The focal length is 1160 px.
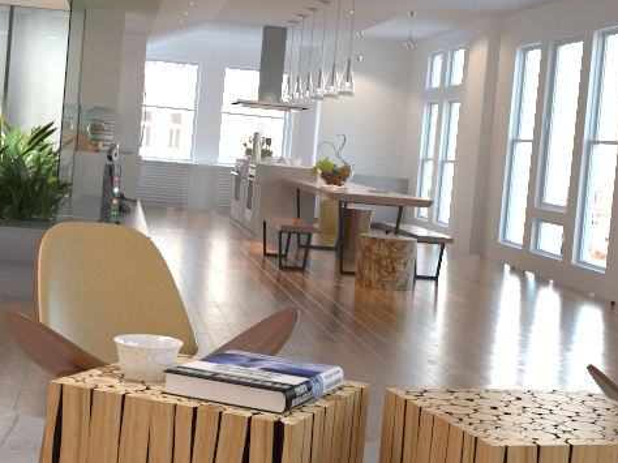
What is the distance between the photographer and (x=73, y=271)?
12.3 ft

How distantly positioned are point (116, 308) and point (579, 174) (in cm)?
744

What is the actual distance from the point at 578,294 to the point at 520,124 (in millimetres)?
3036

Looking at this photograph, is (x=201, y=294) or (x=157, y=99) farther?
(x=157, y=99)

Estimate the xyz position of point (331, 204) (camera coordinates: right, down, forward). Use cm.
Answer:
(28, -34, 1438)

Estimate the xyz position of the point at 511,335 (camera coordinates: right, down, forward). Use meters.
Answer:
(1.26, 0.65, 7.19)

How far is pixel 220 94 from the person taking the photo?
17.0m

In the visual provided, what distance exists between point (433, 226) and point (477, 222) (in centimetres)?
200

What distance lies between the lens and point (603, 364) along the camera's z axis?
6412 millimetres

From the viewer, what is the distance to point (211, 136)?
1704 centimetres

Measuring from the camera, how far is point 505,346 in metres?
6.75

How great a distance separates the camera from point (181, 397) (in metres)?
2.39

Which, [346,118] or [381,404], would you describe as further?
[346,118]

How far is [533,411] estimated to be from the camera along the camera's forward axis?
2548 mm

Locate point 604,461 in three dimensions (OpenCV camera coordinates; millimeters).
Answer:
(585, 454, 2302)

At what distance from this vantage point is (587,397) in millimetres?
2763

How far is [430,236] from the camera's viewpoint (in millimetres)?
9922

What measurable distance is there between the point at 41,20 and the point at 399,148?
6400mm

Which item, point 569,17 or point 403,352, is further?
point 569,17

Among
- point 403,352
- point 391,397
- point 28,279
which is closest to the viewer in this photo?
point 391,397

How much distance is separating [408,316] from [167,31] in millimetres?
7854

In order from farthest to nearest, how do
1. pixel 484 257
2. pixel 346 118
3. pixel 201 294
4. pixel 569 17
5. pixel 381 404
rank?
pixel 346 118 → pixel 484 257 → pixel 569 17 → pixel 201 294 → pixel 381 404

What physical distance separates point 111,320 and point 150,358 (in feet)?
4.35
